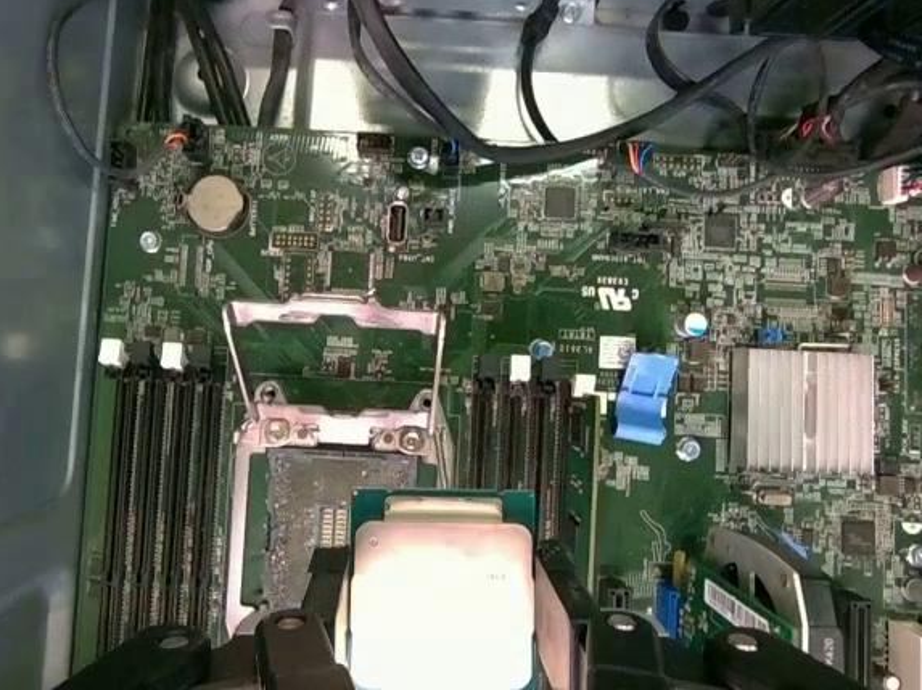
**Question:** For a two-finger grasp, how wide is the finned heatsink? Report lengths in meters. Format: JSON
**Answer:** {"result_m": 0.046}

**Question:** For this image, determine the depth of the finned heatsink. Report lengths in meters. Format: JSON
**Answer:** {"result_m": 0.214}

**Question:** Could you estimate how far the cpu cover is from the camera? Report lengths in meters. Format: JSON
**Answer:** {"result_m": 0.226}

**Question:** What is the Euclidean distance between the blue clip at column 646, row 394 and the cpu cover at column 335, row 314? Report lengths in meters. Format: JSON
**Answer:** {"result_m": 0.112}

